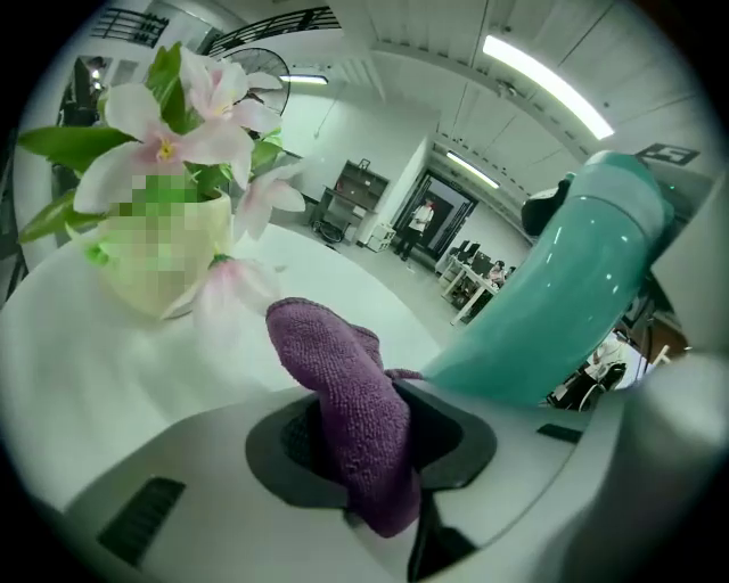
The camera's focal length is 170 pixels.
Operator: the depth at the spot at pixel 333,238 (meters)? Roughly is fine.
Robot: 2.69 m
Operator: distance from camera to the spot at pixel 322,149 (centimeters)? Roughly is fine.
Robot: 271 cm
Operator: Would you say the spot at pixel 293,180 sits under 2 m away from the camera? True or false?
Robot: false
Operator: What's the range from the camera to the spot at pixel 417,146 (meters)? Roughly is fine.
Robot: 2.42 m
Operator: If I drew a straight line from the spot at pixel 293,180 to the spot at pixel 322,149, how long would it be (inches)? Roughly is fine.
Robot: 34 in
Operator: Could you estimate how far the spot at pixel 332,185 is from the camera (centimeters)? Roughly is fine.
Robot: 294 cm
